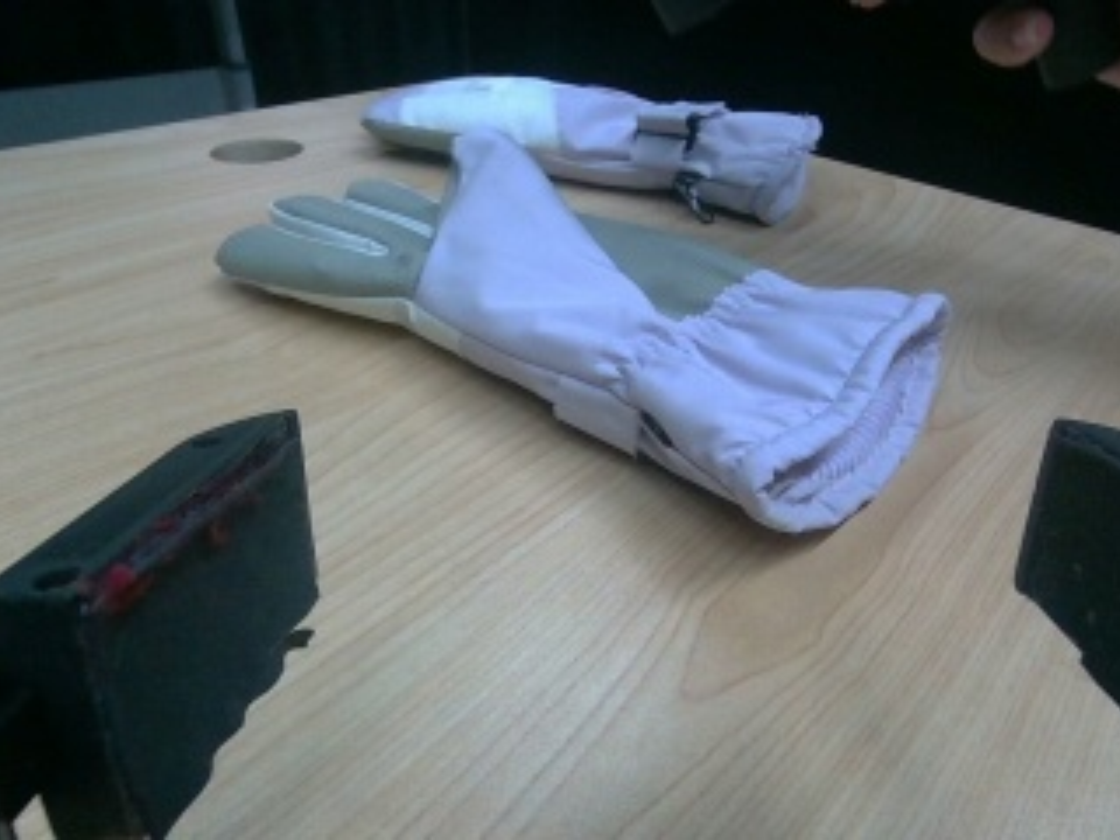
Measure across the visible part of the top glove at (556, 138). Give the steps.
Actual span ≈ 23.3 cm
Edge pixels: (369, 112), (802, 174)
Span in pixels = √((802 − 369)² + (174 − 112)²) = 437 px
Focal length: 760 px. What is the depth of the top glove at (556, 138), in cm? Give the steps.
Depth = focal length × actual span ÷ span in pixels = 760 × 23.3 ÷ 437 = 40.5 cm
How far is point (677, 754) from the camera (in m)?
0.141
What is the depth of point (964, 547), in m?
0.191
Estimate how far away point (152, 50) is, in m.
1.411
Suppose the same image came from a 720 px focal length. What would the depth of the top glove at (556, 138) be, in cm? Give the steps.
Depth = focal length × actual span ÷ span in pixels = 720 × 23.3 ÷ 437 = 38.4 cm
